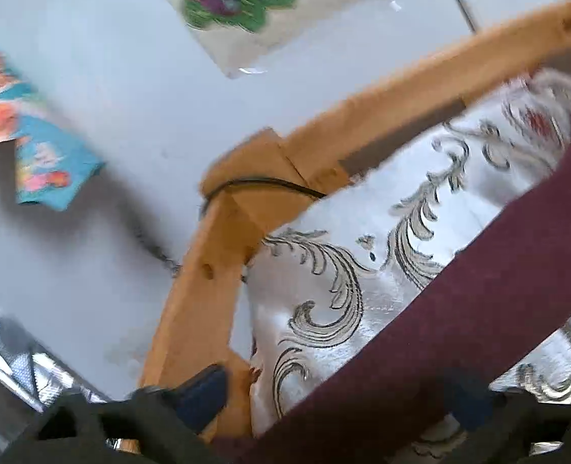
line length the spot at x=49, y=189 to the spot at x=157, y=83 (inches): 7.8
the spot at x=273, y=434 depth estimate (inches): 6.7
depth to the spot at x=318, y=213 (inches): 11.7
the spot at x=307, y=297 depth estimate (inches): 10.0
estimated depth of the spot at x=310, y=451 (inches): 6.5
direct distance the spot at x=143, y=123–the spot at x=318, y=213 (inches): 11.7
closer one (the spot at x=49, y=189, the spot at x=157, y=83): spot at x=49, y=189
